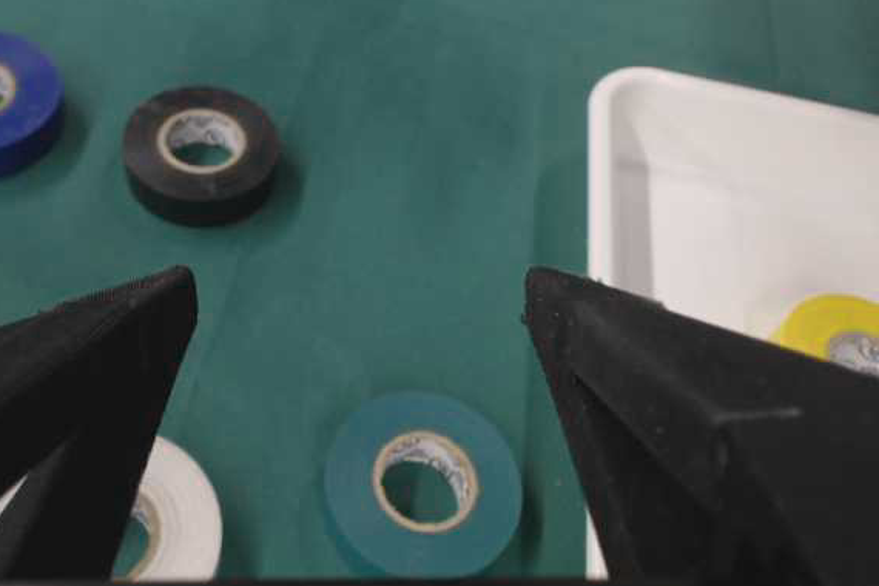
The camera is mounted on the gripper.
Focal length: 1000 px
> How wide is the black tape roll at (x=188, y=193), so I know how far to open the claw?
a. 6.3 cm
b. 10.1 cm
a.
> At what distance from the camera does the yellow tape roll at (x=828, y=327) appear?
a. 19.5 cm
b. 41.0 cm
b.
